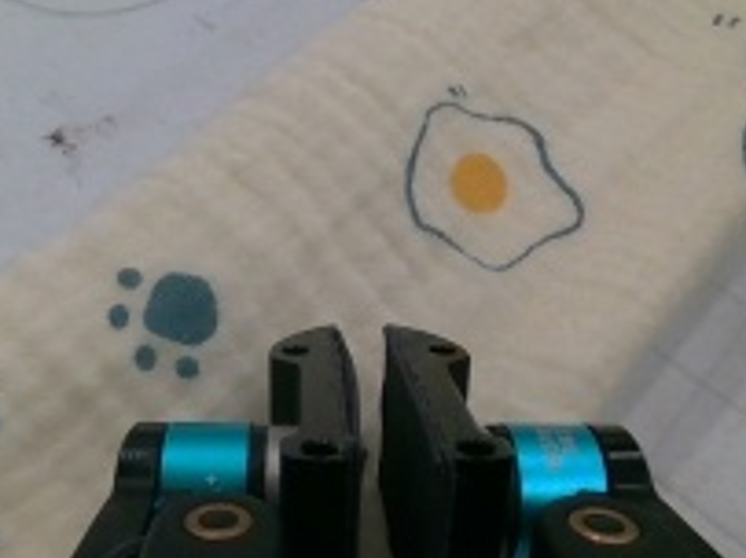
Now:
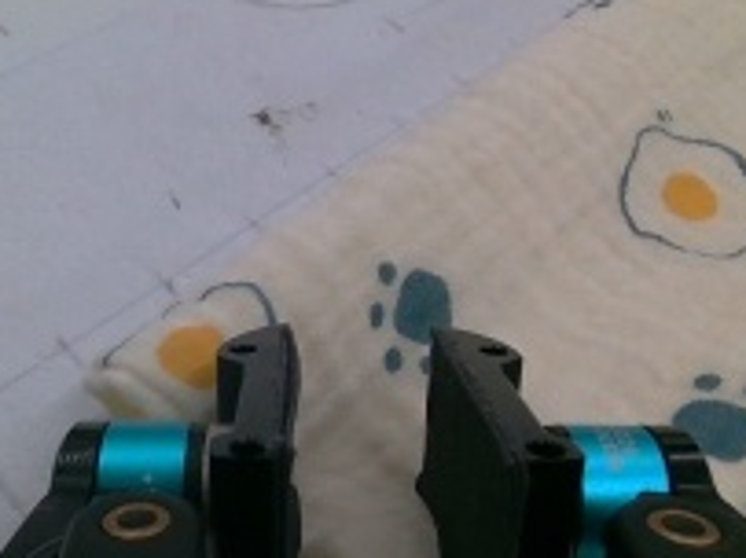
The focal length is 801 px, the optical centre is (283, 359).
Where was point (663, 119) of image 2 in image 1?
[456, 95]
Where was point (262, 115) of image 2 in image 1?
[56, 135]
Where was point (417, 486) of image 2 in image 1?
moved
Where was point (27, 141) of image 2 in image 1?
out of view
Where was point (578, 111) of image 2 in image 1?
[364, 106]
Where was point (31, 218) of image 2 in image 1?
out of view
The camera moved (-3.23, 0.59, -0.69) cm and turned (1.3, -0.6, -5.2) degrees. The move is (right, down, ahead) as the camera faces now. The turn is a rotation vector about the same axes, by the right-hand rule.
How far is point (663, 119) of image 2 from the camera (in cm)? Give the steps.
Match in image 1: (456, 95)
Lens distortion: small
Without the rotation = (456, 95) rotated by (-1.3, 0.6, 5.2) degrees = (486, 131)
Shift in x = 486 − 663 = -177 px
Pixels from centre = 486 − 283 = 203 px
Depth = (focal length × move right − pixels from centre × move ahead) ÷ shift = (801 × (-3.23) − 203 × (-0.69)) ÷ (-177) = (-2587.23 − (-140.07)) ÷ (-177) = -2447.16 ÷ (-177) = 13.8 cm
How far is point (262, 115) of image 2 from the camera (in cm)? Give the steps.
Match in image 1: (56, 135)
Lens distortion: small
Without the rotation = (56, 135) rotated by (-1.3, 0.6, 5.2) degrees = (87, 136)
Shift in x = 87 − 262 = -175 px
Pixels from centre = 87 − 283 = -196 px
Depth = (focal length × move right − pixels from centre × move ahead) ÷ shift = (801 × (-3.23) − (-196) × (-0.69)) ÷ (-175) = (-2587.23 − 135.24) ÷ (-175) = -2722.47 ÷ (-175) = 15.6 cm
